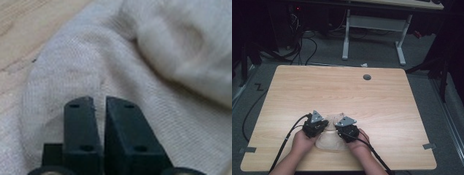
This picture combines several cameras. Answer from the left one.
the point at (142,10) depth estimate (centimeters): 12.8
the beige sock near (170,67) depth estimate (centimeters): 11.1
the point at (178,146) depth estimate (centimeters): 10.2
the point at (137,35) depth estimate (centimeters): 12.1
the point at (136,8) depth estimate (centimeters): 12.8
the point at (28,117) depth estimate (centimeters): 10.1
